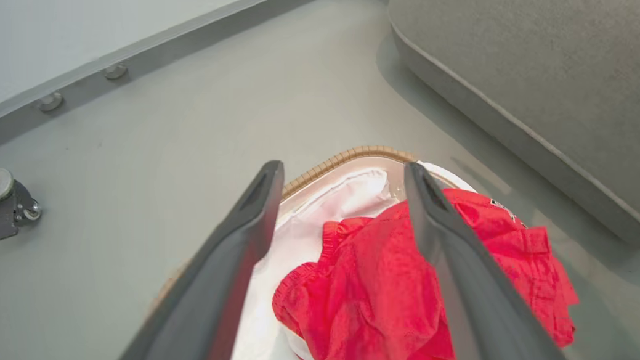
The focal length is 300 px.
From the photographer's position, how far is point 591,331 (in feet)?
1.22

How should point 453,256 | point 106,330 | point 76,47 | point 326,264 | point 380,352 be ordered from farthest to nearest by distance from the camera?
1. point 76,47
2. point 106,330
3. point 326,264
4. point 380,352
5. point 453,256

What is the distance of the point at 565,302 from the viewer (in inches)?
9.03

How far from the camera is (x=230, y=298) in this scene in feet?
0.23

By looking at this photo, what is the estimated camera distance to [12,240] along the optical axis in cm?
41.2

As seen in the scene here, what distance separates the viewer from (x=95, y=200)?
1.438ft

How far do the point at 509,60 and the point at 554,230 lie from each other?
0.885 ft

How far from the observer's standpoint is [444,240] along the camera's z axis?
7.5 centimetres

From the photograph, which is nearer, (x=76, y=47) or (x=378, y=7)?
(x=76, y=47)

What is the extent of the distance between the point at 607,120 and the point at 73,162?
700mm

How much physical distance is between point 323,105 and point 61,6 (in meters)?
0.38

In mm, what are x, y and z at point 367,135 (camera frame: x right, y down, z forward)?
(81, -76, 490)

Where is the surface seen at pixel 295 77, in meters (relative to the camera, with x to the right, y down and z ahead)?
(-0.042, -0.191, 0.541)

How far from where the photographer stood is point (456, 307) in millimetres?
68

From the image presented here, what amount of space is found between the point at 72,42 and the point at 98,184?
20.3 centimetres

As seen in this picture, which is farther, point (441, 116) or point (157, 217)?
point (441, 116)

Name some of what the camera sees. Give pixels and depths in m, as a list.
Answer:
- garment (372, 276): 0.260 m

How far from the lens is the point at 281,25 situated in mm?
602
